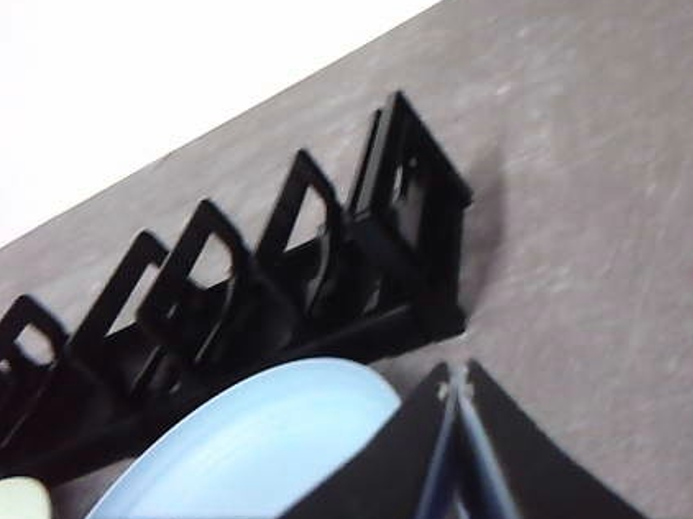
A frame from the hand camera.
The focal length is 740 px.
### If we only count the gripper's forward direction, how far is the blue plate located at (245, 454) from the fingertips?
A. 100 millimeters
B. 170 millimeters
B

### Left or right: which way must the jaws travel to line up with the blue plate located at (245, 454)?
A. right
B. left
B

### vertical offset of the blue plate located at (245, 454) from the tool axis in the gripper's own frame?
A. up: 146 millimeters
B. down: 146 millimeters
B

